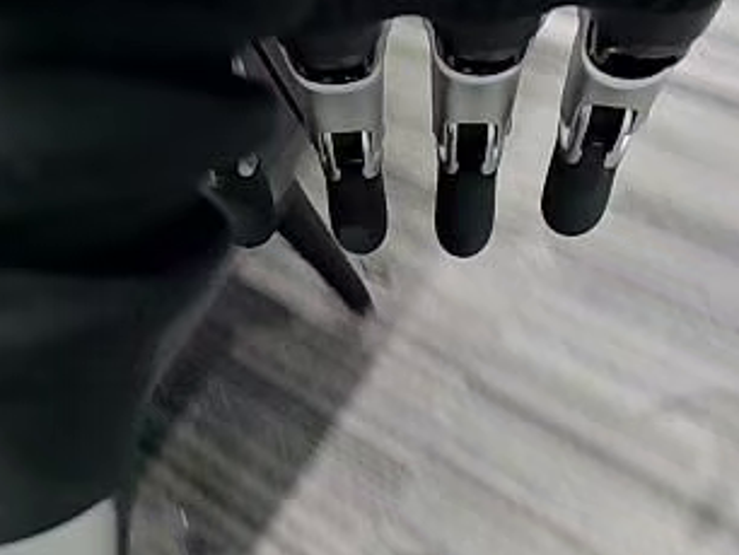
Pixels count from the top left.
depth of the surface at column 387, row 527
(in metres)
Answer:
I'd say 0.647 metres.
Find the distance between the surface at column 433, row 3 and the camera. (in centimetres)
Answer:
Around 8.7 centimetres.
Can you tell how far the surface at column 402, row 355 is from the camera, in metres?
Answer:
About 0.718 metres from the camera.
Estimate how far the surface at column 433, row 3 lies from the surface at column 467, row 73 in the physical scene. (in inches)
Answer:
Just about 3.1 inches.
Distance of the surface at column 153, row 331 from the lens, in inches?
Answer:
Around 2.5 inches.
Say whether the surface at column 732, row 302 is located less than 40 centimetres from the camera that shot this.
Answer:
No
